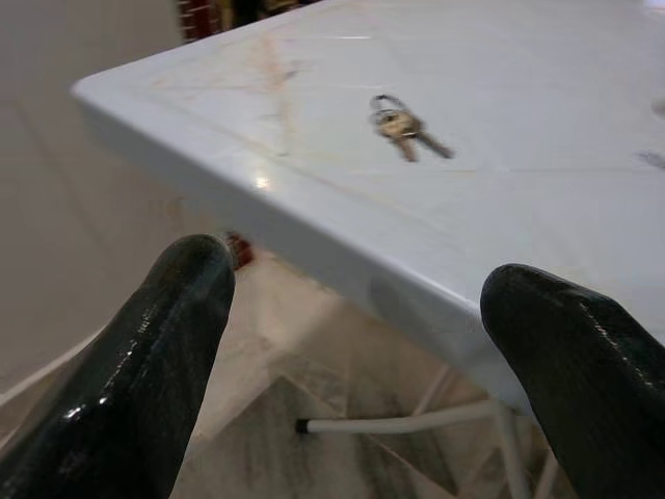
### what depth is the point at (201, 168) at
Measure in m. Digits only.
0.253

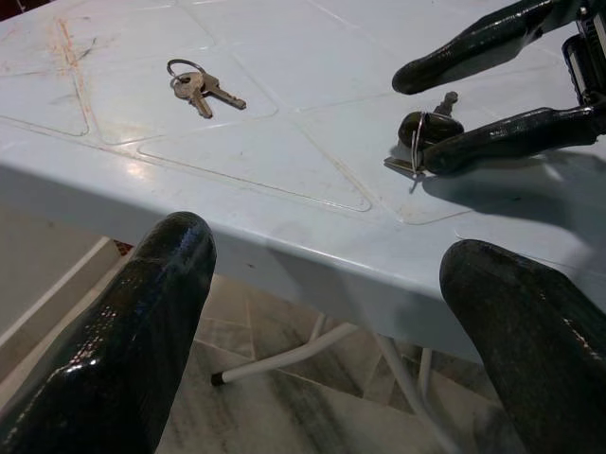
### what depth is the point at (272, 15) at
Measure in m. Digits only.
0.355

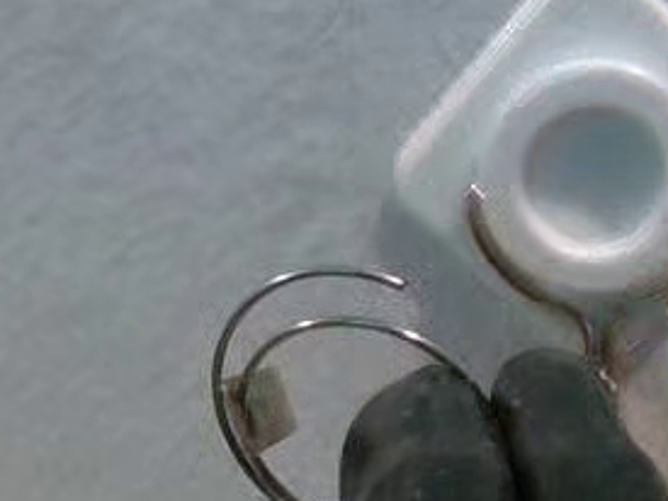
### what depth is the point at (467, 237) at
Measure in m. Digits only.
0.128

